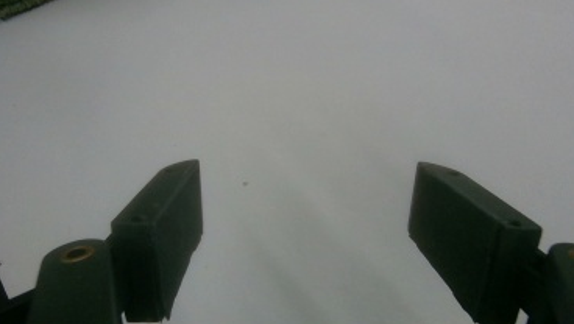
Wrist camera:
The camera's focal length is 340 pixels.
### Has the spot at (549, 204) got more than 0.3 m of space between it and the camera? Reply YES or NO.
NO.

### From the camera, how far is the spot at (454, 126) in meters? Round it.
0.23 m.

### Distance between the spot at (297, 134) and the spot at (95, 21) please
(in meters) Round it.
Roughly 0.21 m in a straight line.

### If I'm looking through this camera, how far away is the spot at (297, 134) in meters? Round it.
The depth is 0.22 m.

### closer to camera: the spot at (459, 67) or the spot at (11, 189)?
The spot at (11, 189) is nearer.

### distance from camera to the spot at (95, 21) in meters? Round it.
That's 0.28 m.

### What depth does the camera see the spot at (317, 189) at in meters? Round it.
I'd estimate 0.20 m.

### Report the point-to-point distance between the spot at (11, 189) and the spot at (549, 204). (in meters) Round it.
It's about 0.32 m.

